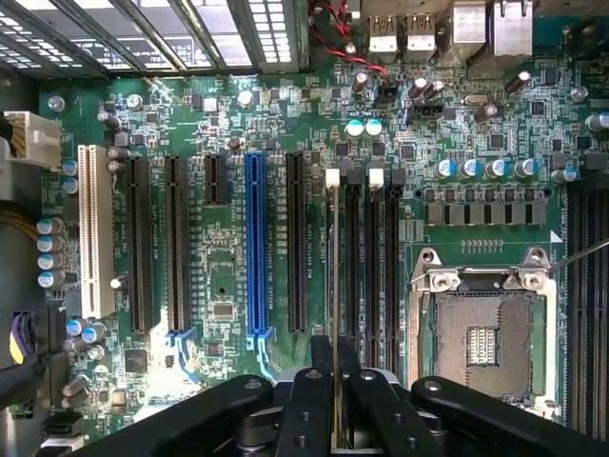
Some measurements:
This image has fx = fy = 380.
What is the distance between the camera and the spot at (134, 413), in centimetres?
20.0 centimetres.
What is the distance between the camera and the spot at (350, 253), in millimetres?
192 millimetres.
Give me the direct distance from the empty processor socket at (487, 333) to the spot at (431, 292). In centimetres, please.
3.6 centimetres.
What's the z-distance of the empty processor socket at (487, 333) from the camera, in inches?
7.6 inches.
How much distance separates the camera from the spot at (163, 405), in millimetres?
199 millimetres.
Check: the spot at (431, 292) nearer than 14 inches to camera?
Yes.
